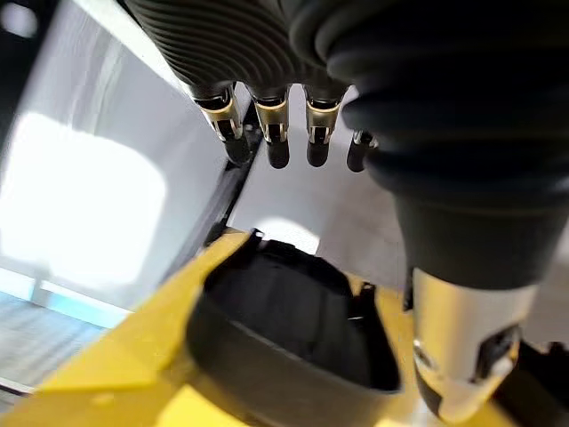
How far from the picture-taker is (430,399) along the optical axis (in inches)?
3.08

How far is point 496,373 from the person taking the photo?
67 mm

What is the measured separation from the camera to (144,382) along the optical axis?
0.134m

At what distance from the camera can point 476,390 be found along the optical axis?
0.070 metres

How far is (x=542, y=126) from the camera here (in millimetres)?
42

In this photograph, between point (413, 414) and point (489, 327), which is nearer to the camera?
point (489, 327)

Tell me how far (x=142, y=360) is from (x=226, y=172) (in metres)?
0.474

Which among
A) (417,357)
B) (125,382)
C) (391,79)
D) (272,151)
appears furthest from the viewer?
(272,151)

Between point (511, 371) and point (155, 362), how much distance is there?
1.058 feet

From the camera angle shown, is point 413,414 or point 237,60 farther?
point 413,414

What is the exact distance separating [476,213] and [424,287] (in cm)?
2.3

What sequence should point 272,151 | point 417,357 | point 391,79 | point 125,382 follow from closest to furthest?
point 391,79 < point 417,357 < point 125,382 < point 272,151

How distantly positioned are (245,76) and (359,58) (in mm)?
49

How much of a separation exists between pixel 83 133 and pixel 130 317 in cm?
83.7

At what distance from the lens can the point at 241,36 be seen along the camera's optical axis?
0.239 ft

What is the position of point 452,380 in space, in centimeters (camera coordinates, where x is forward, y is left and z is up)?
(7.0, -4.1, -3.8)

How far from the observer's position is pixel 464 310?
6.1 centimetres

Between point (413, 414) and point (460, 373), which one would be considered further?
point (413, 414)

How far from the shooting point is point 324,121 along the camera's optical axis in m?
0.156

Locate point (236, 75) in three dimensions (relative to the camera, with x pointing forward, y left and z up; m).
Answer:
(0.089, 0.017, 0.049)

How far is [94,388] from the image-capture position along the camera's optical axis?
122mm

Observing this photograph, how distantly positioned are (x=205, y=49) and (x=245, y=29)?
0.015 m

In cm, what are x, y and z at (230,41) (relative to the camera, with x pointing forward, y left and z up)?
(7.5, 1.6, 5.1)
